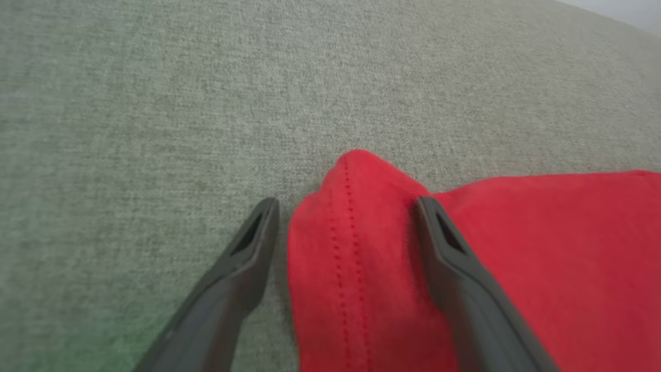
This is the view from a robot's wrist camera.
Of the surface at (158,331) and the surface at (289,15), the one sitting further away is the surface at (289,15).
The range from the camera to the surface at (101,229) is 8.3 centimeters.
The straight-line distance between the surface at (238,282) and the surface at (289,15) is 10.9 centimeters.
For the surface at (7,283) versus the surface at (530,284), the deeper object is the surface at (530,284).
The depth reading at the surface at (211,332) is 6.6 centimeters.
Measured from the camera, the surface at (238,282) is 7.5 centimeters away.
